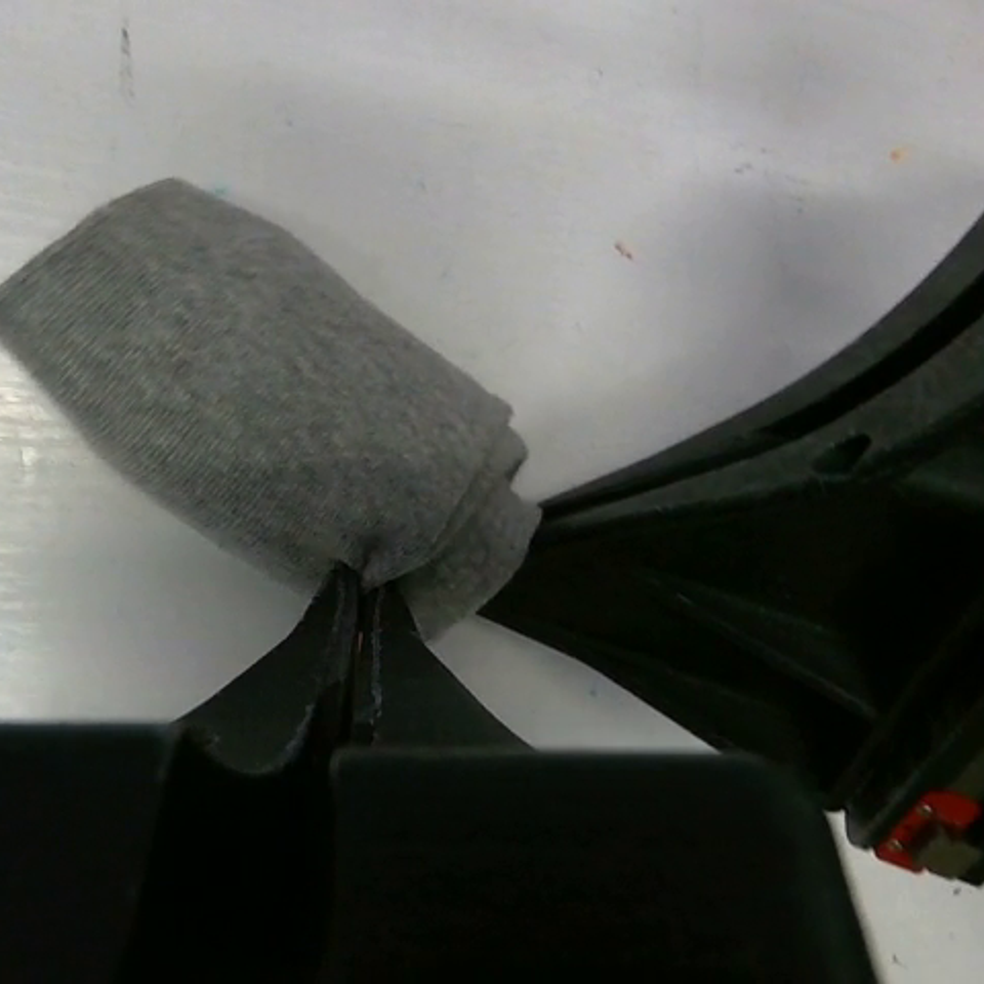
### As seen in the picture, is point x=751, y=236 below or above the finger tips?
above

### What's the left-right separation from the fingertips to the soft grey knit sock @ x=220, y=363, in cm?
left 2.6

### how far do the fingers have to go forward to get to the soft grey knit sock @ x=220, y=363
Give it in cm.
2.4

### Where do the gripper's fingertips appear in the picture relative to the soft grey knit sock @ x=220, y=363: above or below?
below

